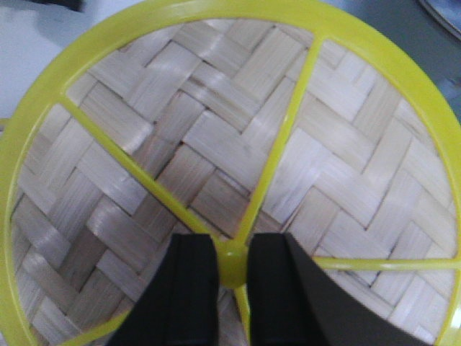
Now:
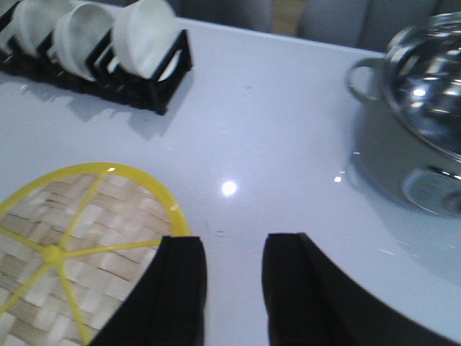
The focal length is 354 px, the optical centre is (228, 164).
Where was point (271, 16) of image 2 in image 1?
out of view
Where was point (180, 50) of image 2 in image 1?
out of view
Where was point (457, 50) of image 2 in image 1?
out of view
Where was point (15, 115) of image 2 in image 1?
out of view
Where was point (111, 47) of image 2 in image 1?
out of view
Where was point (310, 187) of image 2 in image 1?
hidden
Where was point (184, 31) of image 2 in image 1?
out of view
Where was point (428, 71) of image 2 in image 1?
out of view
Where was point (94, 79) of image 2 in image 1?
out of view
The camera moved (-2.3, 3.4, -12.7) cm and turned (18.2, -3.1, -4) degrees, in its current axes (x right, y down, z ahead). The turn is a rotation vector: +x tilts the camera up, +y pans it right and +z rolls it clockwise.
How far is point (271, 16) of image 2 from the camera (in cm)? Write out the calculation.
Match in image 1: out of view, so can't triangulate
Depth ~ 67.1 cm
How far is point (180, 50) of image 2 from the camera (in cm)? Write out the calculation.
Match in image 1: out of view, so can't triangulate
Depth ~ 58.4 cm
